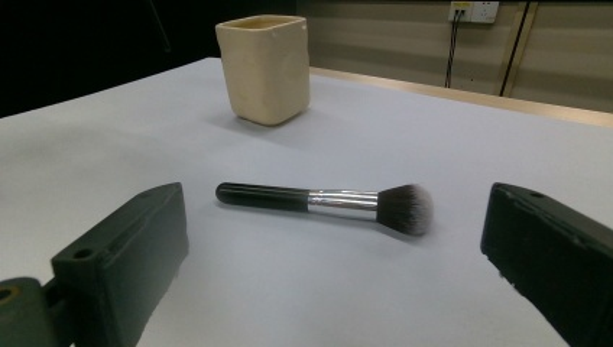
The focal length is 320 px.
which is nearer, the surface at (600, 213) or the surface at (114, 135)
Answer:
The surface at (600, 213)
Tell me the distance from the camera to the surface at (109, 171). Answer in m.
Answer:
0.312 m
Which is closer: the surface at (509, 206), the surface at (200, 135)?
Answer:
The surface at (509, 206)
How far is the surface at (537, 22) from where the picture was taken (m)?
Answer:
1.142 m
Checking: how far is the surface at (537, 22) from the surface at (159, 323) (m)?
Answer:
1.484 m
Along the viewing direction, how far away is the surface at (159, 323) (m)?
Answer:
0.174 m
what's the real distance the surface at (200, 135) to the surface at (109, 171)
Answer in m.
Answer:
0.101 m
